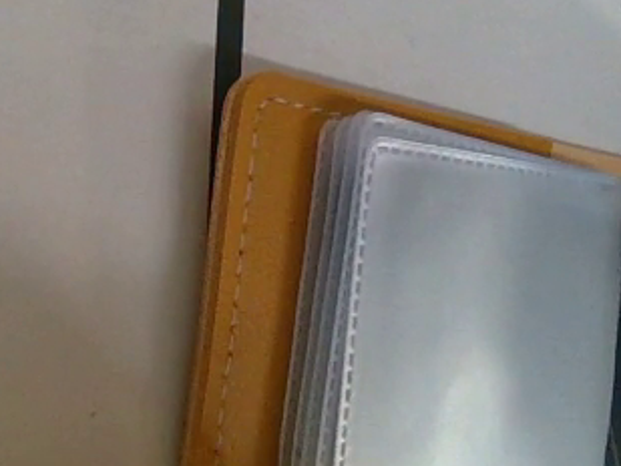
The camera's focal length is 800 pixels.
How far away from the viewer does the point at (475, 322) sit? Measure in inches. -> Roughly 4.2 inches.
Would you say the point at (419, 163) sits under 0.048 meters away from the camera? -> No.
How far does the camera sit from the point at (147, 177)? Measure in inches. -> It's roughly 3.7 inches from the lens.
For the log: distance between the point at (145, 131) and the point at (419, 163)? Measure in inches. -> 1.3 inches
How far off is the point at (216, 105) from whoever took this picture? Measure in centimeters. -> Depth: 9.9 centimeters.
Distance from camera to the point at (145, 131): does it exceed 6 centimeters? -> Yes.
